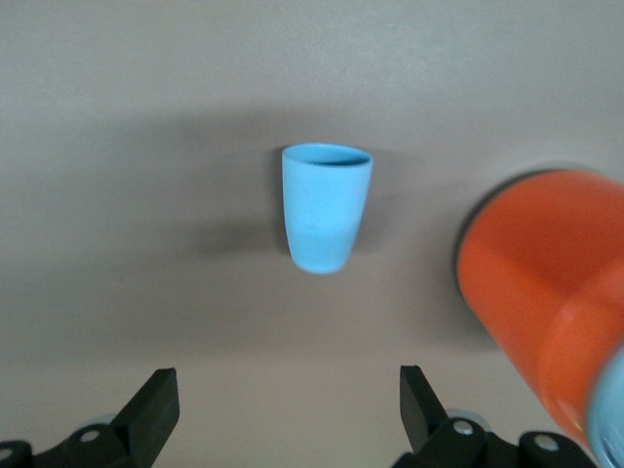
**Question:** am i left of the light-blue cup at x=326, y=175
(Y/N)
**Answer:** Y

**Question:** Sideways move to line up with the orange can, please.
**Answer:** Right by 18 cm

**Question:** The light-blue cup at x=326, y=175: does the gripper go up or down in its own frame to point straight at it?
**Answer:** Up

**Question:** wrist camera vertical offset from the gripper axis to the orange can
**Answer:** Up by 3 cm

